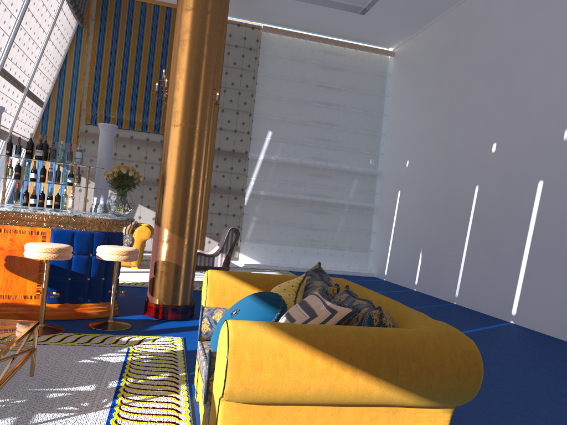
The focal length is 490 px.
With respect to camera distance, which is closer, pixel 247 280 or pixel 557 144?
pixel 247 280

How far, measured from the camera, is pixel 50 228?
480 cm

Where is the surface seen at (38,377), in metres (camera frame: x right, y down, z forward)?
(-1.70, 1.06, 3.26)

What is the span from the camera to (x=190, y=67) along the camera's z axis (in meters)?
5.30

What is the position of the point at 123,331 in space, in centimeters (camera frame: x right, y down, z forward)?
(-162, 109, 468)

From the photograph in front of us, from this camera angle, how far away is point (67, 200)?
598 cm

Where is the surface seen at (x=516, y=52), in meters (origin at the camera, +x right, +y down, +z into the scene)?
(3.59, -2.67, 7.94)

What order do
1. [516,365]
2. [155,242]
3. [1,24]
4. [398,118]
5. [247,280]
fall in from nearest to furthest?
1. [247,280]
2. [516,365]
3. [155,242]
4. [1,24]
5. [398,118]

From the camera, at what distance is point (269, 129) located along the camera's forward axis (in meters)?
11.8

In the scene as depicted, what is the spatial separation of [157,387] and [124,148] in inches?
347

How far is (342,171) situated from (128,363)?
919cm

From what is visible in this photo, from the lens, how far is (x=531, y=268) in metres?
7.15

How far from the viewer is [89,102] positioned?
10807 millimetres

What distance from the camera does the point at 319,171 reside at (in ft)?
39.8

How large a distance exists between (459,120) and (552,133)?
8.16 ft

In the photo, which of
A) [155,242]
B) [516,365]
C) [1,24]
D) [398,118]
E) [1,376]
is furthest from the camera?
[398,118]

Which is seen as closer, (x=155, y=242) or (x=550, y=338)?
(x=155, y=242)

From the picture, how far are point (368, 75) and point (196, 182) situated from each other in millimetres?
8249

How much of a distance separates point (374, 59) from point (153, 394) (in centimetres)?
1101

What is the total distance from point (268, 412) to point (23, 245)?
3.85m

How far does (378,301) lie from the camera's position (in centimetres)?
259

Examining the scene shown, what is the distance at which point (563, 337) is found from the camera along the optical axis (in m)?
6.45
